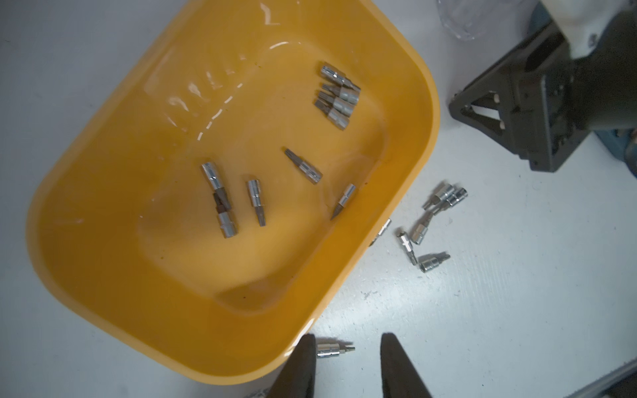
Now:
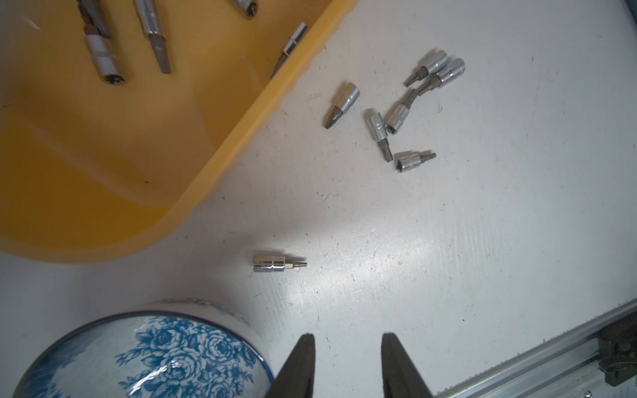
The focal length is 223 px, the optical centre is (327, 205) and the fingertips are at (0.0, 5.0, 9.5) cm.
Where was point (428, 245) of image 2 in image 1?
[448, 325]
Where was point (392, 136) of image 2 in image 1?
[416, 246]
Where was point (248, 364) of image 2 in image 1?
out of view
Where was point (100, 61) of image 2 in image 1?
[226, 228]
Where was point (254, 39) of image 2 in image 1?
[318, 195]
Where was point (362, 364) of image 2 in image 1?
out of view
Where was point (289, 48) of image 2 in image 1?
[342, 201]
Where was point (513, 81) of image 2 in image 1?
[507, 195]
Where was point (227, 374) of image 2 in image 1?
out of view
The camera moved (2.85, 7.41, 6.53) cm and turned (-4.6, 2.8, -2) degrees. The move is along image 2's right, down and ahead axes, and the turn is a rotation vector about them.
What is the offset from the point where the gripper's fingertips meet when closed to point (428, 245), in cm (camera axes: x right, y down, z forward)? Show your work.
Same point in image 1: (448, 325)
Lens distortion: small, but non-square pixels can throw off triangulation
Depth ~ 19.5 cm
Right of the camera ~ 8.7 cm
Down from the camera ~ 3.3 cm
From the fingertips = (right, down, depth) - fingertips = (8.7, 3.3, 19.5) - (0.0, 5.0, 9.5) = (8.7, -1.7, 10.0) cm
Between the fingers? no
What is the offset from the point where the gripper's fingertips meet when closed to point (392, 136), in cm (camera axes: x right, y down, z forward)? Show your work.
Same point in image 1: (416, 246)
Lens distortion: small, but non-square pixels can throw off triangulation
Depth ~ 17.6 cm
Right of the camera ~ 5.1 cm
Down from the camera ~ -5.1 cm
From the fingertips = (right, down, depth) - fingertips = (5.1, -5.1, 17.6) - (0.0, 5.0, 9.5) = (5.1, -10.1, 8.1) cm
Between the fingers? no
